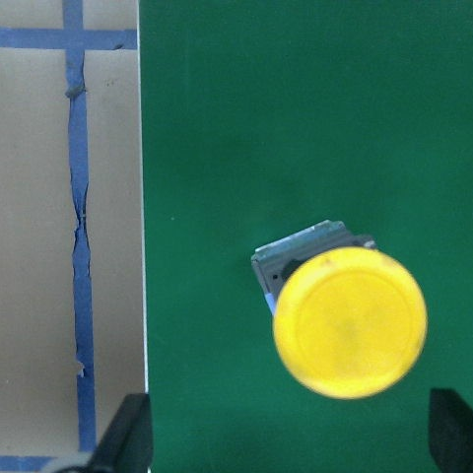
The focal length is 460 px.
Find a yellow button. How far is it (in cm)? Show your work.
Location: (351, 317)
Endpoints: (273, 323), (426, 323)
Apparent size = 426 - 273 = 153 px
True size ≈ 4.7 cm
Distance from the camera = focal length · true size / apparent size = 460 · 4.7 / 153 = 14.1 cm
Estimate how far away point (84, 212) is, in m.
0.249
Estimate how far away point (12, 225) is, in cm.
24.9
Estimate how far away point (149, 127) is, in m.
0.173
